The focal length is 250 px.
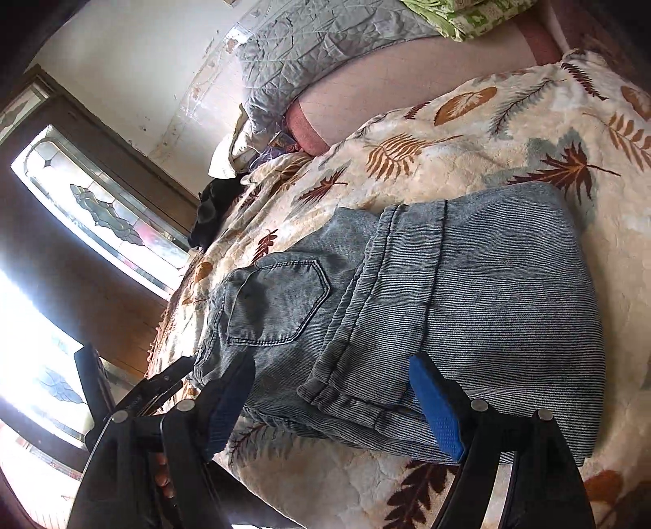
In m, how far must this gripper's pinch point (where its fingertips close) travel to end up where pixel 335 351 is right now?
0.047

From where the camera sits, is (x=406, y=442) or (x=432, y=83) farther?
(x=432, y=83)

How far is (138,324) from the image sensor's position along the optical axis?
92.0 centimetres

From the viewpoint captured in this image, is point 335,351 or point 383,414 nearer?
point 383,414

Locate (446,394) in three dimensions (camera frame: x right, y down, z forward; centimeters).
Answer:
(4.3, 4.0, 7.9)

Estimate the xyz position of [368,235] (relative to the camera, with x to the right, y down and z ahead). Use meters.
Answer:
(0.040, -0.054, 0.257)

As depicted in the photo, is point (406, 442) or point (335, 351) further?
point (335, 351)

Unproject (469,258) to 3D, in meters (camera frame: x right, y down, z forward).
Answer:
(0.096, -0.020, 0.151)

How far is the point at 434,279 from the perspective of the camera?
0.526ft

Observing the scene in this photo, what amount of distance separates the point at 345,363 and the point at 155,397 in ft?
0.604

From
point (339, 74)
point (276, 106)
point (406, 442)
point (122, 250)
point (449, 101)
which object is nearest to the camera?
point (406, 442)

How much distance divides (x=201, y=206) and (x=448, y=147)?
882 millimetres

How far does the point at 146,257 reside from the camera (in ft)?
3.321

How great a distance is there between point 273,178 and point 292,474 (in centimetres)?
70.3

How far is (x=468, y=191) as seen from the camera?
202 millimetres

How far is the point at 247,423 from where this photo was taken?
228 mm

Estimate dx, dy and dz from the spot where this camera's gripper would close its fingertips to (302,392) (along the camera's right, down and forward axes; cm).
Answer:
(-2.1, 3.9, 3.8)

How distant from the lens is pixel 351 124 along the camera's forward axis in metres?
0.544

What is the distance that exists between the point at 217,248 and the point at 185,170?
0.968 m

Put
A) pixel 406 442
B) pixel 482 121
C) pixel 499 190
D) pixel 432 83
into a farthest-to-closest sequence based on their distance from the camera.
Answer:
pixel 432 83 → pixel 482 121 → pixel 499 190 → pixel 406 442

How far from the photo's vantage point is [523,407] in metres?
0.086

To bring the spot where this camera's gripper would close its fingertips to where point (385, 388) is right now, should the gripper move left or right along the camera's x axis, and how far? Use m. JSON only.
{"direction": "right", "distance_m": 0.033}

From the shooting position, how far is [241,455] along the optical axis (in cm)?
21.4

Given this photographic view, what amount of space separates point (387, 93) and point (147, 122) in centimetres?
127.0

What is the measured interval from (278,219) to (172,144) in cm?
111.6

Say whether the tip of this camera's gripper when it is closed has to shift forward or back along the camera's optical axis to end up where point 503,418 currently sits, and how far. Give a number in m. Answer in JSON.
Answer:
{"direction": "back", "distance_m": 0.067}

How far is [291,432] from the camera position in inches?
7.36
